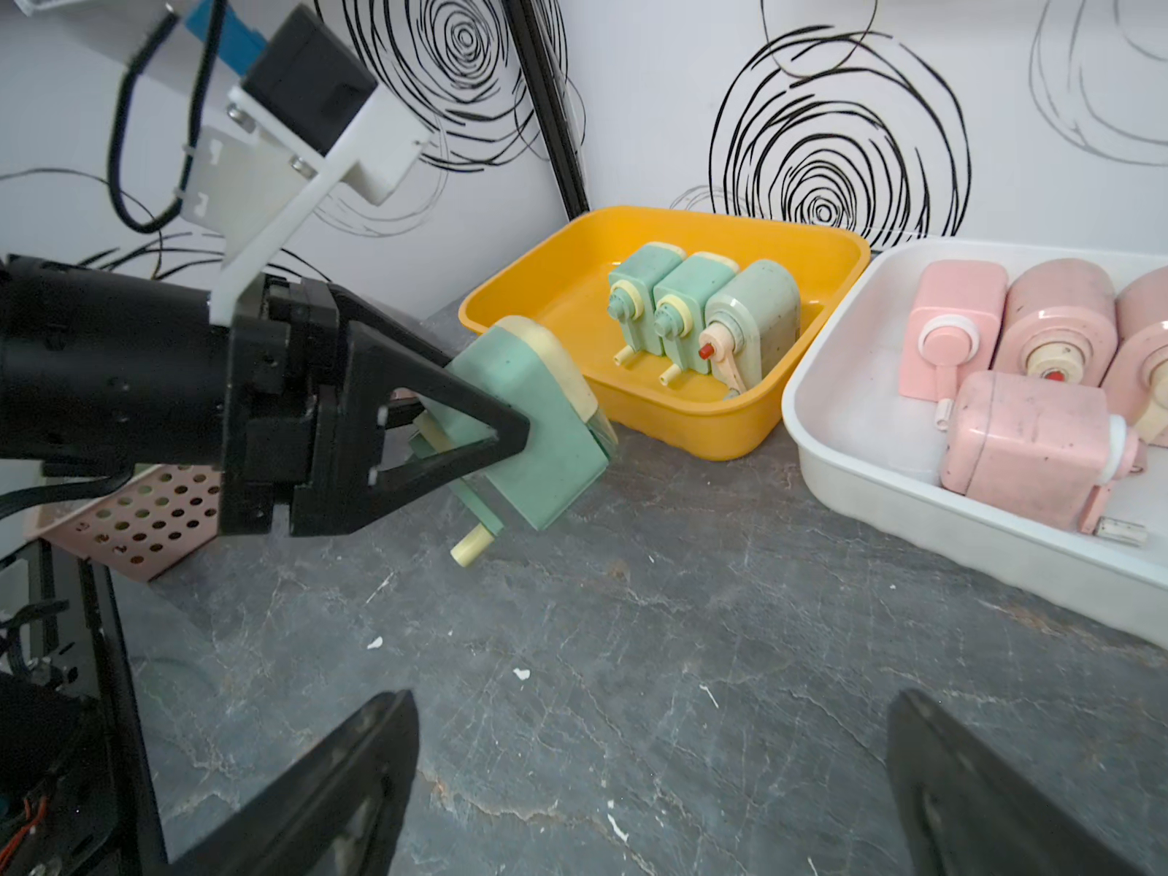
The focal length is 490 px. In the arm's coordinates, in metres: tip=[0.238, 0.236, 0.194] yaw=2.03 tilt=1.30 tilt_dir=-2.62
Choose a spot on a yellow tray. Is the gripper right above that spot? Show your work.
Yellow tray: pixel (728, 442)
Where the gripper would land: below the image
Offset right in the image ≈ 0.020 m
Offset up in the image ≈ 0.222 m
Image right, in the arm's axes = (cos(yaw), sin(yaw)) = (cos(2.03), sin(2.03)) = (-0.443, 0.896)
Image up, in the arm's axes = (-sin(yaw), cos(yaw)) = (-0.896, -0.443)
Move = offset right × image right + offset up × image up = 0.020 × (-0.443, 0.896) + 0.222 × (-0.896, -0.443) = (-0.208, -0.080) m
New position = tip + move = (0.238, 0.236) + (-0.208, -0.080) = (0.030, 0.156) m
Length of the move = √((-0.208)² + (-0.080)²) = 0.223 m
Lined up (within 0.02 m)? 0.223 ≥ 0.02, so no
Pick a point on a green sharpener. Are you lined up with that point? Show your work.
Green sharpener: pixel (540, 379)
Where the gripper would land: below the image
Offset right in the image ≈ -0.057 m
Offset up in the image ≈ 0.142 m
Image right, in the arm's axes = (cos(yaw), sin(yaw)) = (cos(2.03), sin(2.03)) = (-0.443, 0.896)
Image up, in the arm's axes = (-sin(yaw), cos(yaw)) = (-0.896, -0.443)
Move = offset right × image right + offset up × image up = -0.057 × (-0.443, 0.896) + 0.142 × (-0.896, -0.443) = (-0.102, -0.114) m
New position = tip + move = (0.238, 0.236) + (-0.102, -0.114) = (0.136, 0.122) m
Length of the move = √((-0.102)² + (-0.114)²) = 0.153 m
Lined up (within 0.02 m)? 0.153 ≥ 0.02, so no
